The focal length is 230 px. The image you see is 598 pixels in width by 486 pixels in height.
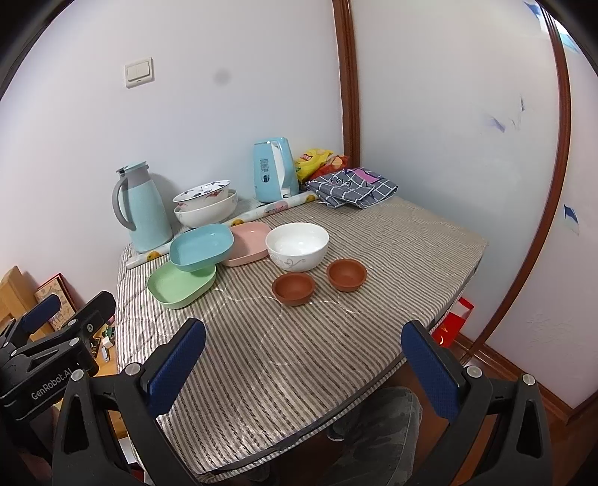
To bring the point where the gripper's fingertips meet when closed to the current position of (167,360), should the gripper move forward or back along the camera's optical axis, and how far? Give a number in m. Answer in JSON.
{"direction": "back", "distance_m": 0.058}

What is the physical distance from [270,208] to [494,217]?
2.433 feet

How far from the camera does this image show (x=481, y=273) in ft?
2.219

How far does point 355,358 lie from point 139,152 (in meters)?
0.751

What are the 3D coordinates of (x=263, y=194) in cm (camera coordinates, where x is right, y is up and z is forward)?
(-13.0, 19.4, 71.8)

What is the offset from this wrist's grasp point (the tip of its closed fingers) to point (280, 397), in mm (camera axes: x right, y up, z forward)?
(-30, -145, 123)

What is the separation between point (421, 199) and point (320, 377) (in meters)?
0.793

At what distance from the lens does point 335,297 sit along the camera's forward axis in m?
0.392

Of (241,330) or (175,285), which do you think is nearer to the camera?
(241,330)

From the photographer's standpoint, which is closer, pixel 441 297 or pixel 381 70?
pixel 441 297

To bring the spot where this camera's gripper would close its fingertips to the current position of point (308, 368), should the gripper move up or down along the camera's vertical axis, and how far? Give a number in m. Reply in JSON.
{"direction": "down", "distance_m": 0.119}

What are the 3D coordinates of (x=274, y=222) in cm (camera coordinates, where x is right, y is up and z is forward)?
(-8.1, 8.9, 63.0)

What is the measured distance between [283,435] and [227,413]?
3.00 inches

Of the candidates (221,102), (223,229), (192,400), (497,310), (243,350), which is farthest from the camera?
(497,310)

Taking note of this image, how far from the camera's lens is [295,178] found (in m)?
0.721

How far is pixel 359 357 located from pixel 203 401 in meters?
0.225

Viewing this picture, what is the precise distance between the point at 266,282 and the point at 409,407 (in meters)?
0.397

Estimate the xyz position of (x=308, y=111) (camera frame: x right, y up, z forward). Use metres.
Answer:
(0.020, 0.567, 0.786)

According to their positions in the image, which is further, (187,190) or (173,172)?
(187,190)

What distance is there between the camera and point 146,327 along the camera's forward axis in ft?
1.109

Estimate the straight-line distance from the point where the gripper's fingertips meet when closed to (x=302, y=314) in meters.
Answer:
0.243

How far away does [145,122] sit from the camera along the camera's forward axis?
0.474m

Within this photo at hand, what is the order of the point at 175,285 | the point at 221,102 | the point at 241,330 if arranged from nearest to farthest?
the point at 241,330 → the point at 175,285 → the point at 221,102

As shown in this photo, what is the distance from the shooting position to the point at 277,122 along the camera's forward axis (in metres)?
0.735

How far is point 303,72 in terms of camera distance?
2.231 ft

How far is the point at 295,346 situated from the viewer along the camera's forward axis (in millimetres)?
317

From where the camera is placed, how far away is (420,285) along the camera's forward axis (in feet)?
1.321
